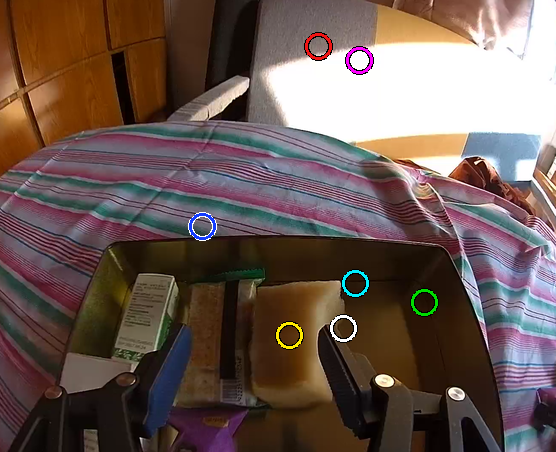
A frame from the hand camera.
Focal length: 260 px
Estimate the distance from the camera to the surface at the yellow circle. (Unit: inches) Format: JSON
{"value_in": 5.3}
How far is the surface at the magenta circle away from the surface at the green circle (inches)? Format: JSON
{"value_in": 30.2}
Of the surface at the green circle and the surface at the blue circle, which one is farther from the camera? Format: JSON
{"value": "surface at the blue circle"}
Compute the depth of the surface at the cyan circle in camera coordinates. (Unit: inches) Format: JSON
{"value_in": 8.6}
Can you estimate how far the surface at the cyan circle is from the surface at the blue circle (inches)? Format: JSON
{"value_in": 6.2}
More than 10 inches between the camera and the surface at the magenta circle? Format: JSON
{"value": true}
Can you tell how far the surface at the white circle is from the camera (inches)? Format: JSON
{"value_in": 7.4}
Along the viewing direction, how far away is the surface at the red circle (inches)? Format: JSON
{"value_in": 26.8}
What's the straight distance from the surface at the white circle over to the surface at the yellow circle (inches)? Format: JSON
{"value_in": 2.9}
